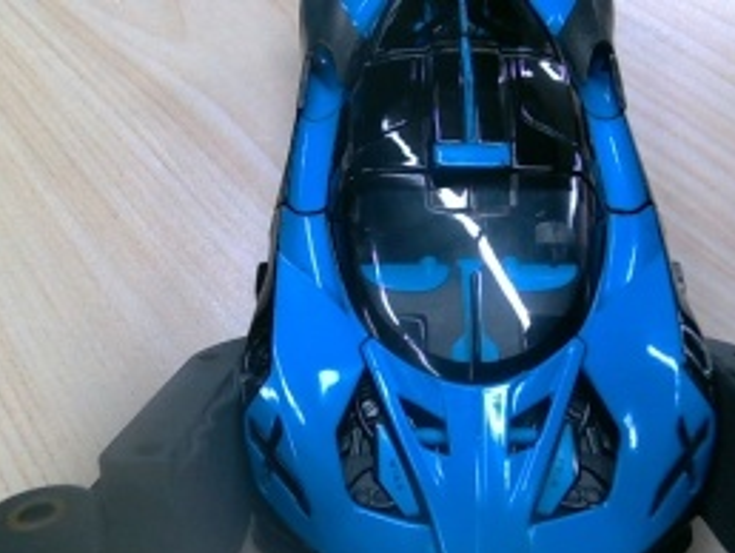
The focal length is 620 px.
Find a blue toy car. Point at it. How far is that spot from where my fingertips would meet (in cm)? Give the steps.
Where the fingertips would meet: at (461, 377), depth ≈ 11.2 cm
Blue toy car: at (477, 363), depth ≈ 8.9 cm
Ahead = object depth - fingertip depth = 8.9 - 11.2 = -2.3 cm
Right of the fingertips ≈ 0.1 cm
Down from the fingertips ≈ -0.3 cm
Distance = √(ahead² + right² + down²) = √((-2.3)² + 0.1² + (-0.3)²) = 2.3 cm
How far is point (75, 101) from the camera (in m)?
0.153
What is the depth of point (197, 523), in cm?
6.7
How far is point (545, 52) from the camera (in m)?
0.111
